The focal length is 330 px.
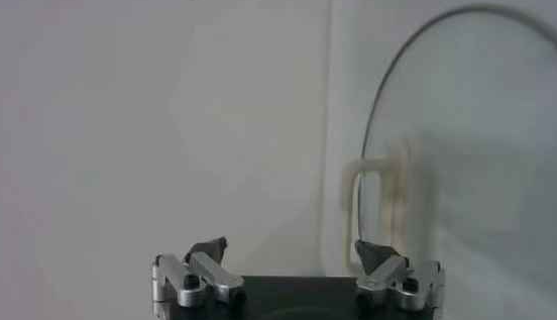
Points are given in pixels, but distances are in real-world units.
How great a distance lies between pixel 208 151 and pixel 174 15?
222mm

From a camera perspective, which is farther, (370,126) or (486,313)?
(370,126)

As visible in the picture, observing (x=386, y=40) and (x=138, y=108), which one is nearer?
(x=386, y=40)

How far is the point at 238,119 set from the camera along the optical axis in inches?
22.20

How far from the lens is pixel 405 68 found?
11.07 inches

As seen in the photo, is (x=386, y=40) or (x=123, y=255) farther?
(x=123, y=255)

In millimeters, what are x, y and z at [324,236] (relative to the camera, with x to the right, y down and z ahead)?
(80, 133, 576)

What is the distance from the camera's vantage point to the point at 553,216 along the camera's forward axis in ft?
0.48

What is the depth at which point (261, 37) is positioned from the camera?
538 mm

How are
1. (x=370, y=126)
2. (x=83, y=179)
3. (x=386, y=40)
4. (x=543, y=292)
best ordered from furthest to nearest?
(x=83, y=179) > (x=370, y=126) > (x=386, y=40) > (x=543, y=292)

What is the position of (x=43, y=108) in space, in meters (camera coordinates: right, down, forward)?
(-0.380, -0.083, 0.535)

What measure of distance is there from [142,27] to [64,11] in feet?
0.39

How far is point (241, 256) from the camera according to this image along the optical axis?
0.62 metres

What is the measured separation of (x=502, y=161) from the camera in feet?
0.57

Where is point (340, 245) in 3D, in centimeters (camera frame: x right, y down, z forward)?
(9.0, 12.4, 47.8)

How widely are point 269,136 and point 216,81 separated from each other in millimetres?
128

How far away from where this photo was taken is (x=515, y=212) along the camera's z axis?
16.6 cm

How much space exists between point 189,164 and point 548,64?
509 millimetres

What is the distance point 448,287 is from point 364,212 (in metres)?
0.14

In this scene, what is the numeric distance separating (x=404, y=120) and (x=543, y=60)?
13.3 cm

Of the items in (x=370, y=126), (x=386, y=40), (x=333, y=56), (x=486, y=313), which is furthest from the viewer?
(x=333, y=56)

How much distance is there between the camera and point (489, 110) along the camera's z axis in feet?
0.60

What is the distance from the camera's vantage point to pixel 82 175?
0.56 metres
